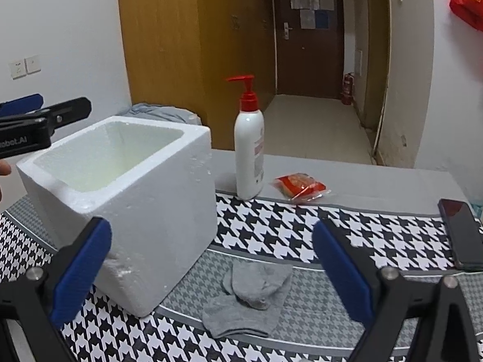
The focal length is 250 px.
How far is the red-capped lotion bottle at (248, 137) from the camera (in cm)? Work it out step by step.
True size ≈ 4.9 cm
Edges: (233, 138), (264, 136)
Size in pixels = √((264 - 233)² + (138 - 136)²) = 31 px
Depth = focal length × true size / size in pixels = 250 × 4.9 / 31 = 39.5 cm
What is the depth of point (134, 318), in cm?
22.9
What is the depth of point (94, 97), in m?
1.429
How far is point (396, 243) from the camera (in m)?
0.275
